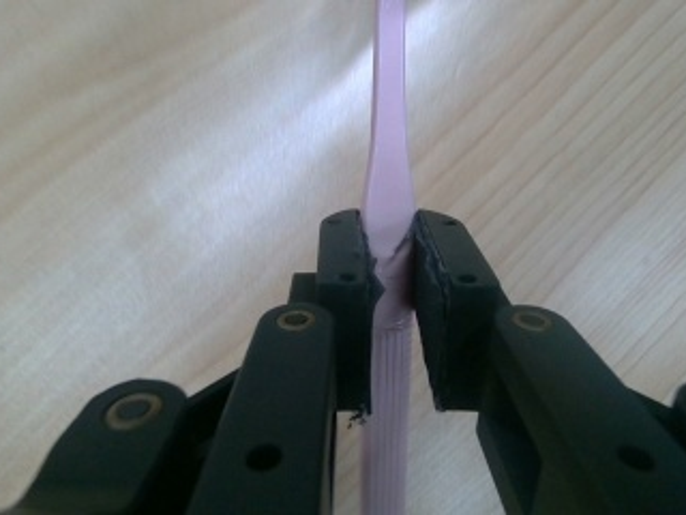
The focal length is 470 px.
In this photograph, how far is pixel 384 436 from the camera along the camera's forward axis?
0.107 m

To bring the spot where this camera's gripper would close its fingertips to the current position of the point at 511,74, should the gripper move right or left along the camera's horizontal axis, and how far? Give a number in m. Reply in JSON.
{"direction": "right", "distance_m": 0.055}

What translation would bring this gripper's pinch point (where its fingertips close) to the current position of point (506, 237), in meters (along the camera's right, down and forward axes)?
(0.053, -0.010, 0.074)

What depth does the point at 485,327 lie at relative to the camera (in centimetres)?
8.1

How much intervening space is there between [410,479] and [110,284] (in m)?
0.135

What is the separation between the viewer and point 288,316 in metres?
0.079

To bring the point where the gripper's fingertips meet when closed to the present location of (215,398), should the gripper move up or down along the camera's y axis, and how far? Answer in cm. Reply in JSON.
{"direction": "down", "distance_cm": 1.9}

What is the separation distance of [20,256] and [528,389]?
17.8 centimetres

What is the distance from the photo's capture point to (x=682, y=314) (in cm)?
19.1

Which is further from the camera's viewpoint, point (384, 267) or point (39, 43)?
point (39, 43)

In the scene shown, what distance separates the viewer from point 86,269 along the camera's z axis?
0.171 m

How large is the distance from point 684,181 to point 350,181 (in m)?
0.144

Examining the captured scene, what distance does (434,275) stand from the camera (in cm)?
8.9

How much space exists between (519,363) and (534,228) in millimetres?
134

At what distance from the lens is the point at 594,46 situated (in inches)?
7.49

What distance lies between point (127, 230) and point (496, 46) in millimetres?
161

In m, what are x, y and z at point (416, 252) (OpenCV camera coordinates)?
(0.016, -0.001, 0.102)

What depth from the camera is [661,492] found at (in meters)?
0.047

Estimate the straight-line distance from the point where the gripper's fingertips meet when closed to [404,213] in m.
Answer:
0.015

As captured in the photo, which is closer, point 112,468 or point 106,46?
point 112,468

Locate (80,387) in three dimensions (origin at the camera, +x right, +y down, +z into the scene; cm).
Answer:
(-9.5, 4.7, 17.0)

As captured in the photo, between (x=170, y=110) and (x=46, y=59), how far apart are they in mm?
47

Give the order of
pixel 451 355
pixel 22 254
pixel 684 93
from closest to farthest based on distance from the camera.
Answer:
pixel 451 355
pixel 22 254
pixel 684 93

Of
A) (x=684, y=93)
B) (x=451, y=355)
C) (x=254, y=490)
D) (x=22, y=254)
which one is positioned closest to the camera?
(x=254, y=490)

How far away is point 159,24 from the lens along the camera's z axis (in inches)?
6.90

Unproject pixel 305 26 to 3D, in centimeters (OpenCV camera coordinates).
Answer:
(-1.4, -8.9, 18.0)
